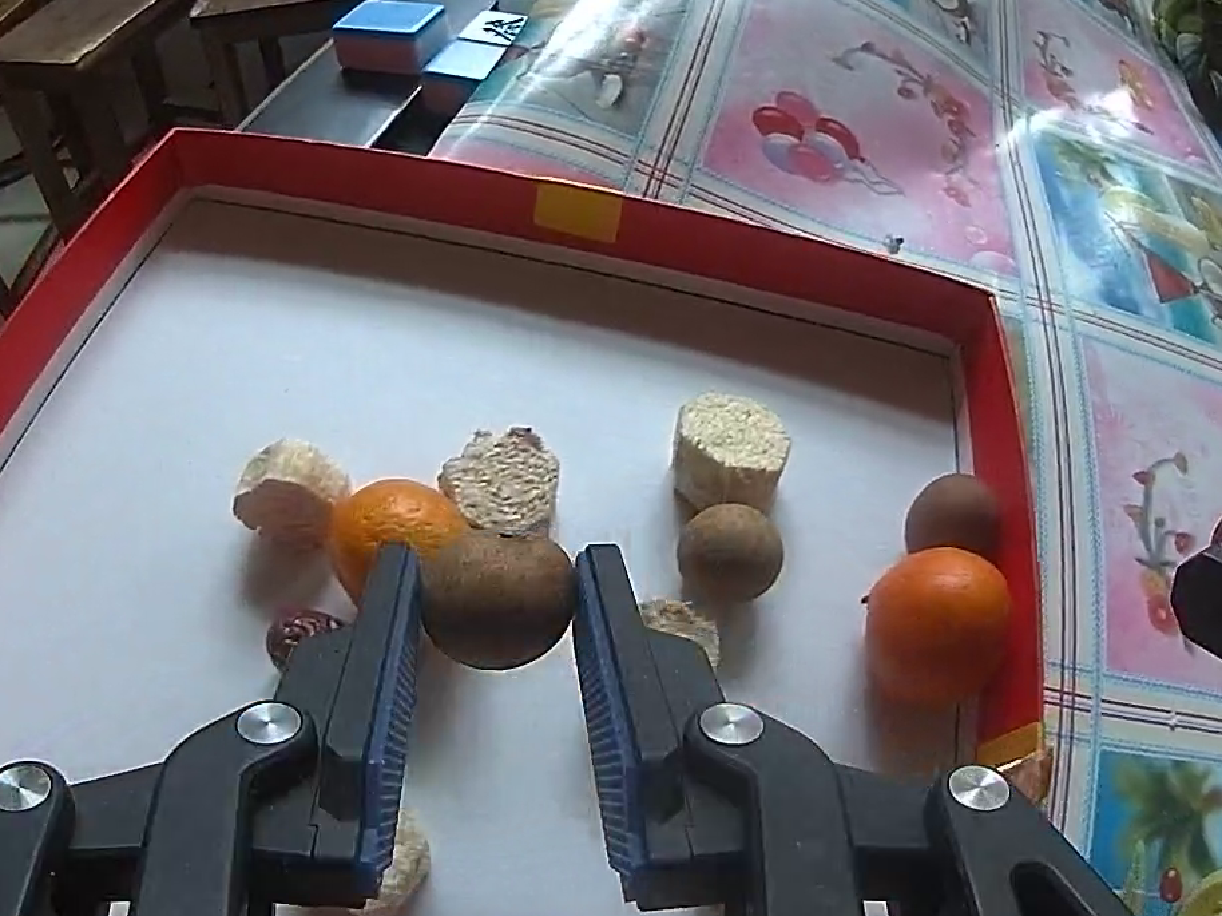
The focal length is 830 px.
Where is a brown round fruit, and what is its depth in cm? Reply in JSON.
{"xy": [499, 598], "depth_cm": 11.1}
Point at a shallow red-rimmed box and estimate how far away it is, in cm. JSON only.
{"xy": [603, 229], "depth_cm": 23.2}
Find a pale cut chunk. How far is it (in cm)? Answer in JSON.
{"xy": [729, 440], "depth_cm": 18.4}
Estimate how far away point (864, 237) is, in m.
0.268
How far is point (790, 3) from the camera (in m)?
0.312
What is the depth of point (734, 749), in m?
0.075
